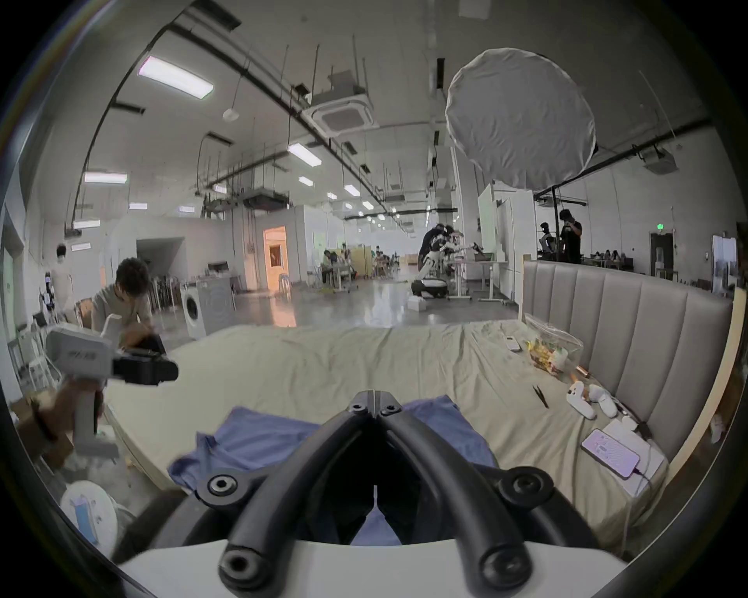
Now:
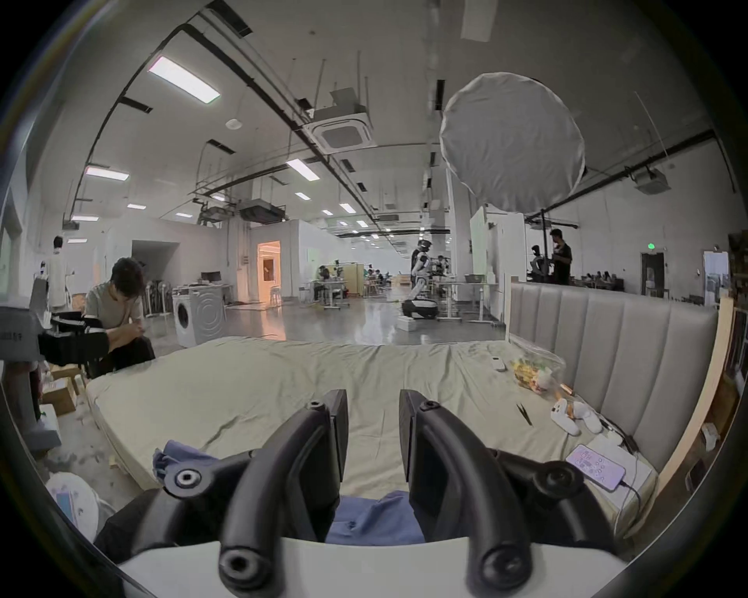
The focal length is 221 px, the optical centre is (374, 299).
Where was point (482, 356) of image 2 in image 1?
[495, 336]
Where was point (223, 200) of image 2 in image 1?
[226, 191]
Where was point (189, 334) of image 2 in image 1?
[199, 326]
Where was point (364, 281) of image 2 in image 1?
[372, 262]
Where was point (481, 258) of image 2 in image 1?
[490, 236]
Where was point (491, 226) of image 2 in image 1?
[499, 203]
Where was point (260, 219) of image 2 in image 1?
[264, 207]
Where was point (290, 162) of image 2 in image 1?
[291, 149]
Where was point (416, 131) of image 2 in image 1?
[418, 110]
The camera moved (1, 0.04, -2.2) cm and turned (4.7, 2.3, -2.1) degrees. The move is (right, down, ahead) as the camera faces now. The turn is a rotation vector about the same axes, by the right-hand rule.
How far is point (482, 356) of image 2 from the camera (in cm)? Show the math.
In image 1: (495, 336)
Lens distortion: too large to triangulate
Depth ≈ 99.0 cm
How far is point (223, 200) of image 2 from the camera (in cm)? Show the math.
In image 1: (226, 191)
Lens distortion: too large to triangulate
Depth ≈ 603.8 cm
